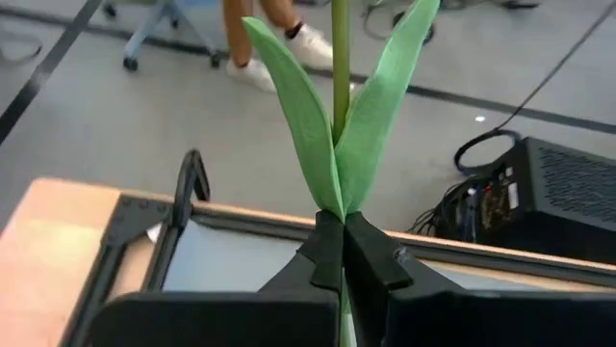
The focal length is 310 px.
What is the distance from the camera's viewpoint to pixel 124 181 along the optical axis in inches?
49.30

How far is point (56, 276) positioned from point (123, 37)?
167.8cm

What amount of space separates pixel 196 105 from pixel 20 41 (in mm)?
926

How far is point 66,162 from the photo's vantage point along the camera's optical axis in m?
1.26

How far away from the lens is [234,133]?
4.682ft

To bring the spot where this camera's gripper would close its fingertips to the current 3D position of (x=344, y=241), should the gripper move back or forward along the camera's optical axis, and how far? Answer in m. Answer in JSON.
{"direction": "back", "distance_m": 0.024}

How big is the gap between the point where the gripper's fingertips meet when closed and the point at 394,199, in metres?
1.32

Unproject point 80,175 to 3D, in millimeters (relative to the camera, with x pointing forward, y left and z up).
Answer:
(1240, 923, 3)

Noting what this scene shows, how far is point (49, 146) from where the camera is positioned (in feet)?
4.20

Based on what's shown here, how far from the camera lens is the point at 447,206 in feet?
3.78

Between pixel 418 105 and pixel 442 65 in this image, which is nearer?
pixel 418 105

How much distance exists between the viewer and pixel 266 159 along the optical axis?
4.548 ft

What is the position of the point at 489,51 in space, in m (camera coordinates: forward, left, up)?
(1.945, -1.126, 0.786)

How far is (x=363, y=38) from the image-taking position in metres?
1.86

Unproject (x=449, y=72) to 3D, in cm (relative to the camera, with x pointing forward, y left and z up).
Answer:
(180.7, -80.7, 60.4)

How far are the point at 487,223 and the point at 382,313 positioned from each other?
41.43 inches

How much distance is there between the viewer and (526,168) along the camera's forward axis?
0.86 meters

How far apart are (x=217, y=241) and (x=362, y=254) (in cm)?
32.3

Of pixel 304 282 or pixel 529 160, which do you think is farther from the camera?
pixel 529 160

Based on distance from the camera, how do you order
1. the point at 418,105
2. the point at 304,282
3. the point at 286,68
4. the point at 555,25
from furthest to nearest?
the point at 555,25 → the point at 418,105 → the point at 286,68 → the point at 304,282

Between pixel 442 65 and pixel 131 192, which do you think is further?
pixel 442 65

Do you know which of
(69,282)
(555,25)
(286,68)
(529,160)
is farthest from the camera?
(555,25)

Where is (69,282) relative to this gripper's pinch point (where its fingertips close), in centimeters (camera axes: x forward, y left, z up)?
(21.1, 26.0, -9.1)

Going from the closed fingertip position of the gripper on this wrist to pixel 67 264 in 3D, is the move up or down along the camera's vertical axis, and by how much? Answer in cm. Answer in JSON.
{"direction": "down", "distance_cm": 7.4}

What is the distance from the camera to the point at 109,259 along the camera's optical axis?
331 millimetres

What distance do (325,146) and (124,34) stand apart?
6.385 ft

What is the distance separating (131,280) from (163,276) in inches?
1.69
